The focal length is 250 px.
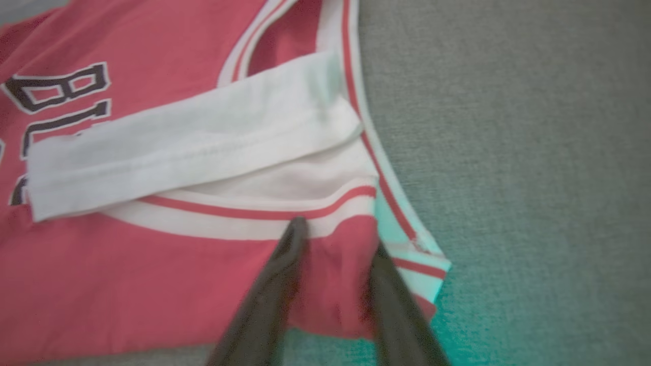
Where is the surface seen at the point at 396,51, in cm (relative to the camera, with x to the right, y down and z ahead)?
(3.5, -7.5, 12.2)

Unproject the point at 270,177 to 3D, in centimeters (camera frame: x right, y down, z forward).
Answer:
(-2.2, -1.0, 9.9)

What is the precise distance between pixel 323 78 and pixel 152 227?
9.3cm

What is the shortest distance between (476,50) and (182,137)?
0.461 feet

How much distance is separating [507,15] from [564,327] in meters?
0.146

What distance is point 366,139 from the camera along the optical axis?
105 mm

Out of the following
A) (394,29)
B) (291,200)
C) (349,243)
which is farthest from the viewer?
(394,29)

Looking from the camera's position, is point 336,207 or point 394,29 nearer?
point 336,207

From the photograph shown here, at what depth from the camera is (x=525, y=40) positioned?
0.386 ft

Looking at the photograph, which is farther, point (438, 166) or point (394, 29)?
point (394, 29)

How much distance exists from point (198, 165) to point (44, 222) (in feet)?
0.261

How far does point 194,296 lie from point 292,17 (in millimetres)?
133

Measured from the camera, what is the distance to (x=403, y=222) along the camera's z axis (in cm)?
9.6

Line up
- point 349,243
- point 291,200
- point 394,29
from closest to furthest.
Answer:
point 349,243 < point 291,200 < point 394,29

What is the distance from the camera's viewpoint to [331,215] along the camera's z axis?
0.091 m

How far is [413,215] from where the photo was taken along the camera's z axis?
0.098 metres

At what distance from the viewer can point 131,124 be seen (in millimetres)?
103

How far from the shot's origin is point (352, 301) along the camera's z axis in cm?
7.7

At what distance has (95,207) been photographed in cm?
9.9

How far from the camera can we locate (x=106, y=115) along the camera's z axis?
123 mm

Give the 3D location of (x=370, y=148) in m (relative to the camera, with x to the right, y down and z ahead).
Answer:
(0.019, -0.023, 0.105)

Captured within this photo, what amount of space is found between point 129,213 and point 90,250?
2.3 cm
